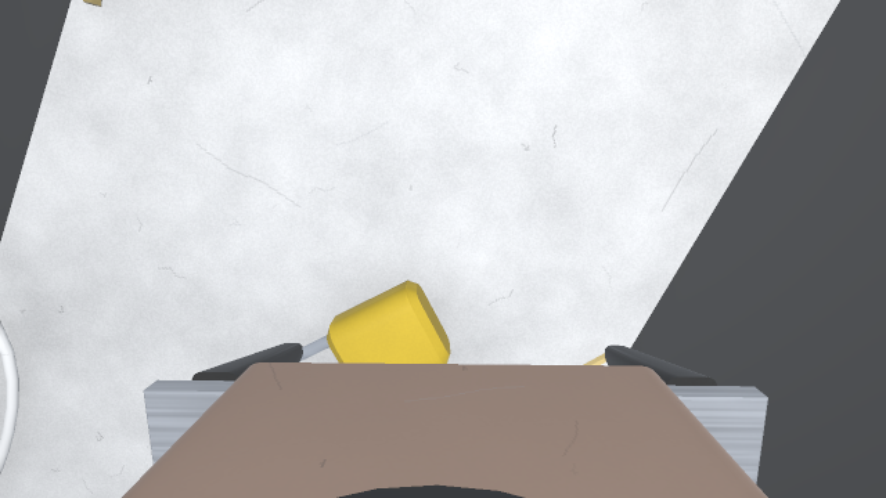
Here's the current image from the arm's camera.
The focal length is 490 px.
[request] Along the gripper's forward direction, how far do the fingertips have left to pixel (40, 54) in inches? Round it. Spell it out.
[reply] One inch.
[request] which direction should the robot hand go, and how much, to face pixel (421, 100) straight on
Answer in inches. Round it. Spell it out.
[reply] Left zero inches / up three inches.
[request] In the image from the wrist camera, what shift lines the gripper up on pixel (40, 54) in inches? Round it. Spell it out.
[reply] Left six inches / up four inches.
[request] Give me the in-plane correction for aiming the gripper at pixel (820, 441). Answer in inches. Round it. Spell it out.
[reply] Right six inches / down two inches.
